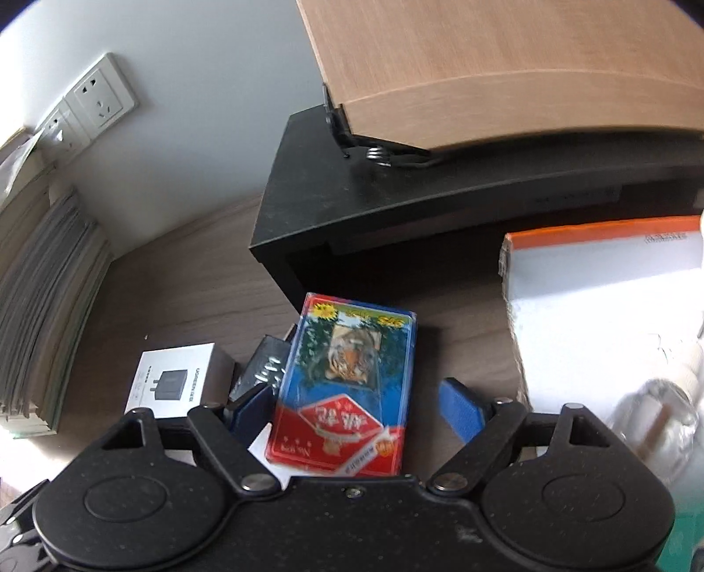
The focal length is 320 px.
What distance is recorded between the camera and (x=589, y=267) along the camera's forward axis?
0.14m

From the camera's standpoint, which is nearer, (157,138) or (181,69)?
(181,69)

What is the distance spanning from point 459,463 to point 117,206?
0.48 m

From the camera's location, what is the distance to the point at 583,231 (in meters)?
0.13

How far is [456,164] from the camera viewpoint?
14.0 centimetres

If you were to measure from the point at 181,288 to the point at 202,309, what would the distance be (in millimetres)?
53

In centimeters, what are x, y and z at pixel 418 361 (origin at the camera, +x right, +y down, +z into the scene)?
(3.5, 2.9, 17.3)

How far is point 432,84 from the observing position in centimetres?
12.5

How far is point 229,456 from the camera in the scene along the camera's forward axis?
0.212 ft

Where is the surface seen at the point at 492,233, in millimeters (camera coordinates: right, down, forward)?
(96, -51, 209)

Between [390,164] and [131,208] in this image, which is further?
[131,208]

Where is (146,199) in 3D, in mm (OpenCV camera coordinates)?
(-269, -140, 348)

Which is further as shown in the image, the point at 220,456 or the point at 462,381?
the point at 462,381

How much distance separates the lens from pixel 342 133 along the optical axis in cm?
14.1

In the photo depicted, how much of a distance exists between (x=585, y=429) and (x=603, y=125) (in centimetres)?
15.3

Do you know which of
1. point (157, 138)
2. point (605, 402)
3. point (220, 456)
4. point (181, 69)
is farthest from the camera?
point (157, 138)

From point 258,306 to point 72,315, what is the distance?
0.29 m

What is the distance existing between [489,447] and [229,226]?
32.7cm

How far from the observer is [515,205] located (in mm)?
197

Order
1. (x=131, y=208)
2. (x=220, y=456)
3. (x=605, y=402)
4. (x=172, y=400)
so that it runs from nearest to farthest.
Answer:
(x=220, y=456) → (x=605, y=402) → (x=172, y=400) → (x=131, y=208)

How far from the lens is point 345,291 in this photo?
0.22m

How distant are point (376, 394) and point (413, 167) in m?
0.11

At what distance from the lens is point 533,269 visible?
15.1 cm
